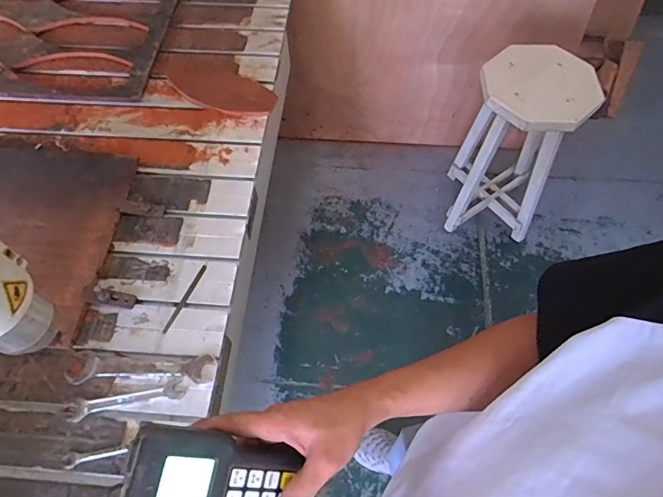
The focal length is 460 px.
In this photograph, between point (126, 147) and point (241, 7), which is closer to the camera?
point (126, 147)

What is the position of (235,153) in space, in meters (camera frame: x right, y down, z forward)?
(-0.218, -0.217, 1.041)

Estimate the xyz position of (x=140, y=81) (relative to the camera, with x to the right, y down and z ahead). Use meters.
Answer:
(-0.476, -0.415, 1.141)

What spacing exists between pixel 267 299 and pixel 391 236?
0.54 meters

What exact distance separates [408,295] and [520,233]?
19.59 inches

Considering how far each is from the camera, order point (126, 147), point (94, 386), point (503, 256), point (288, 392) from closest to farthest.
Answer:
point (94, 386), point (126, 147), point (288, 392), point (503, 256)

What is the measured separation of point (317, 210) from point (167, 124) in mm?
833

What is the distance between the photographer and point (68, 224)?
3.088 ft

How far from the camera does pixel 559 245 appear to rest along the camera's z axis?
175.5cm

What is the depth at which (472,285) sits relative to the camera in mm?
1676

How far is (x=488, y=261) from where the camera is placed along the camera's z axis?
172.3 centimetres

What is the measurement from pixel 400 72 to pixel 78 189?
1265 mm

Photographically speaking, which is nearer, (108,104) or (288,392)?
(108,104)

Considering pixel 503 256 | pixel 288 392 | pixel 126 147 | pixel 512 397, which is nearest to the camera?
pixel 512 397

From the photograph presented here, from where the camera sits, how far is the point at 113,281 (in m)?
0.89

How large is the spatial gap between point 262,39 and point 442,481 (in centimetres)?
114.5

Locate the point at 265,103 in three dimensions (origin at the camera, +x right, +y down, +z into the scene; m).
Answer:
(-0.158, -0.348, 1.100)

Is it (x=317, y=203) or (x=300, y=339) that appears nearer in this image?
(x=300, y=339)

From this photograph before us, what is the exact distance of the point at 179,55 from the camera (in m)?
1.20

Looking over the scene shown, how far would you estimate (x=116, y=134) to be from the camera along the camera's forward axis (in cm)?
107.9

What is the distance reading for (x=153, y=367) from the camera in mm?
807

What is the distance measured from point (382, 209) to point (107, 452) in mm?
1333

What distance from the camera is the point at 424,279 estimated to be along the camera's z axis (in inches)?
66.73
